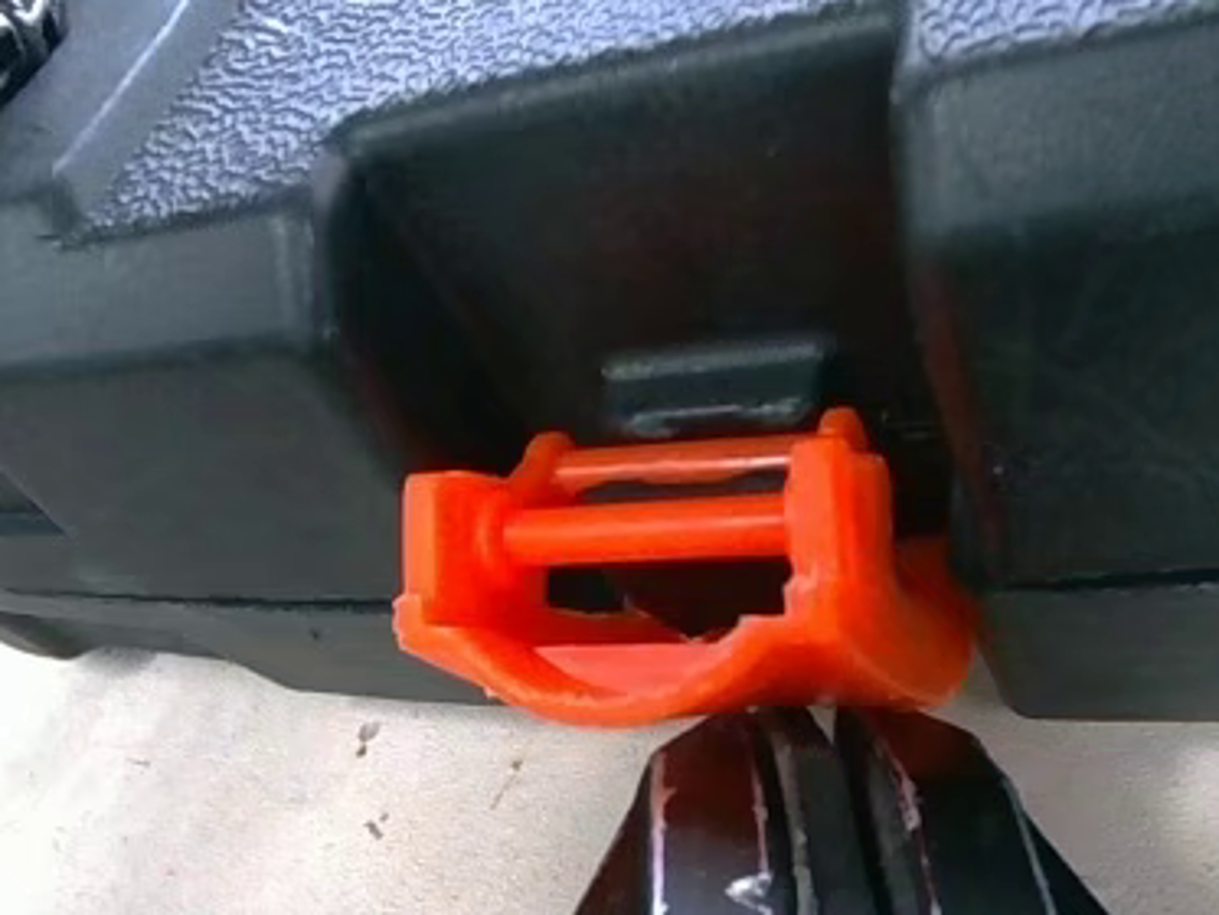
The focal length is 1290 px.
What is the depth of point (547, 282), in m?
0.080
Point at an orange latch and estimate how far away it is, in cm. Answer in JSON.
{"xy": [870, 625], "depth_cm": 7.1}
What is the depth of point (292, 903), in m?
0.121
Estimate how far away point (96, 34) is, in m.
0.092
